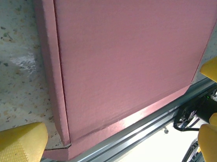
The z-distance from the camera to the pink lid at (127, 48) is 12.3 cm.
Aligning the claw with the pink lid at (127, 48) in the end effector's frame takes 0.4 cm to the right and 3.6 cm up.
